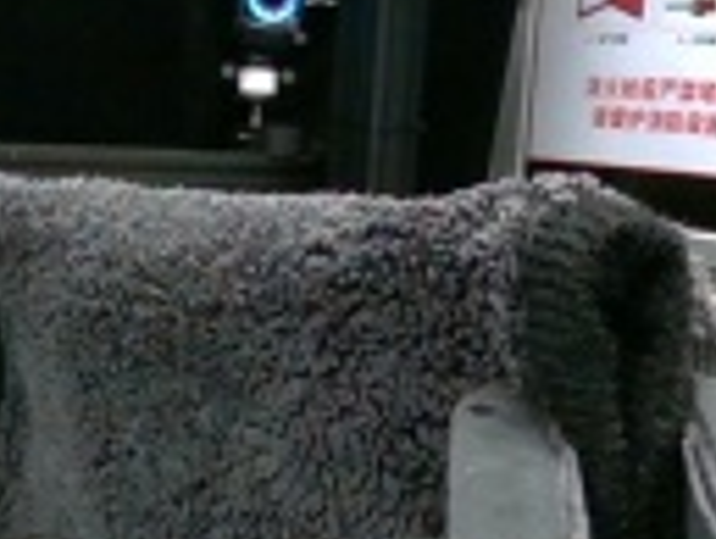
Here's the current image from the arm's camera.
Q: From where this photo was taken, how far away is the spot at pixel (524, 525)?
A: roughly 8 centimeters
Q: depth of the spot at pixel (691, 208)
A: roughly 145 centimeters
Q: need distance the spot at pixel (691, 208) to the spot at pixel (108, 452)
A: roughly 136 centimeters
Q: Give me the range from the camera to the spot at pixel (241, 419).
A: roughly 15 centimeters
Q: Estimate how far from the lens the spot at pixel (269, 358) is.
A: roughly 14 centimeters
